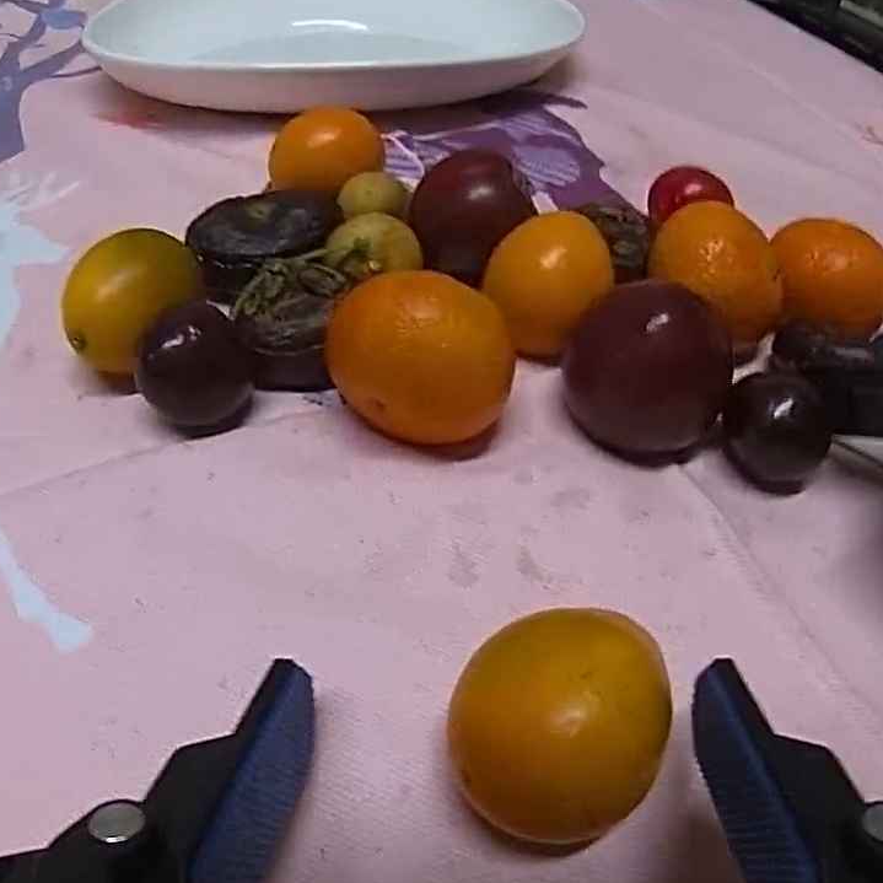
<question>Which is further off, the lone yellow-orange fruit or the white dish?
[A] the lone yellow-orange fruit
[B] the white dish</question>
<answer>B</answer>
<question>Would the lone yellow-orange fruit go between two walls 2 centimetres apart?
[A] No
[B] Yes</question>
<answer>A</answer>
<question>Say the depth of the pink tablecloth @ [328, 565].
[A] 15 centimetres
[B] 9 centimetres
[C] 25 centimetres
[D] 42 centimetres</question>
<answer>A</answer>
